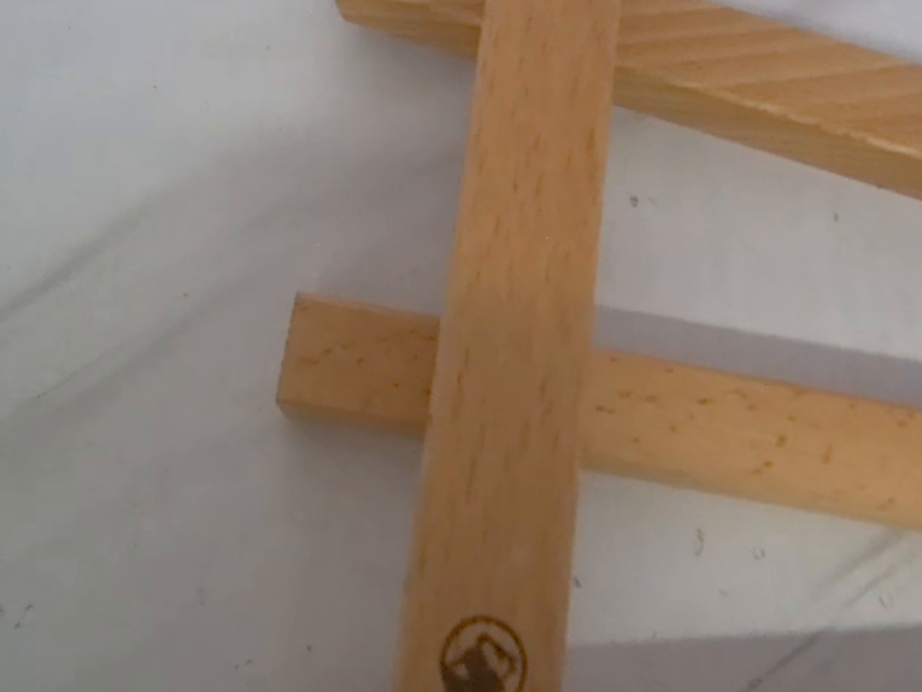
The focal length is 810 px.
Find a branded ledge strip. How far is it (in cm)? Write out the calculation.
Position in the image: (497, 351)
Edges: (429, 395), (583, 411)
Size in the image = √((583 − 429)² + (411 − 395)²) = 155 px
Real size ≈ 2.1 cm
Depth = focal length × real size / size in the image = 810 × 2.1 / 155 = 11.0 cm
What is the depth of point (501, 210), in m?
0.116
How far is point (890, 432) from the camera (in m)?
0.144
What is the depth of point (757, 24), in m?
0.156
